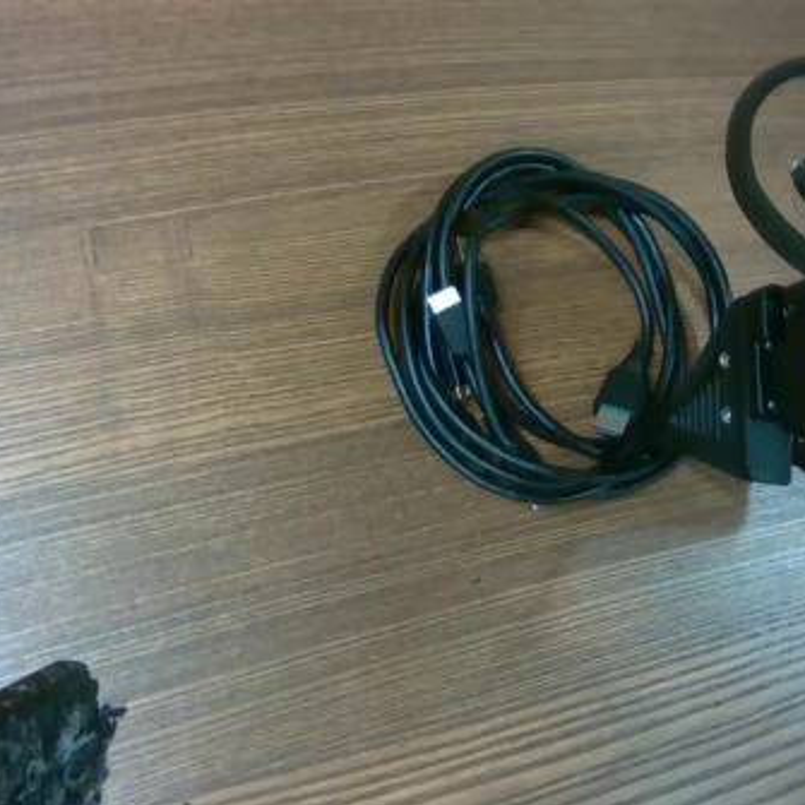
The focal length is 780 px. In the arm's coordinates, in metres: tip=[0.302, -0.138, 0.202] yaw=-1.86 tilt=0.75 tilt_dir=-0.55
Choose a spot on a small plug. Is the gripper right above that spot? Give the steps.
Small plug: at (621, 395)
Where the gripper would land: (344, 664)
Gap right in the image: about 0.112 m
Gap up in the image: about 0.114 m
Image right, in the arm's axes = (cos(yaw), sin(yaw)) = (cos(-1.86), sin(-1.86)) = (-0.285, -0.958)
Image up, in the arm's axes = (-sin(yaw), cos(yaw)) = (0.958, -0.285)
Move = gap right * image right + gap up * image up = 0.112 * (-0.285, -0.958) + 0.114 * (0.958, -0.285) = (0.077, -0.140) m
Target = tip + move = (0.302, -0.138) + (0.077, -0.140) = (0.379, -0.278) m
Length of the move = sqrt(0.077^2 + (-0.140)^2) = 0.160 m
Lined up (within 0.02 m)? 0.160 >= 0.02, so no
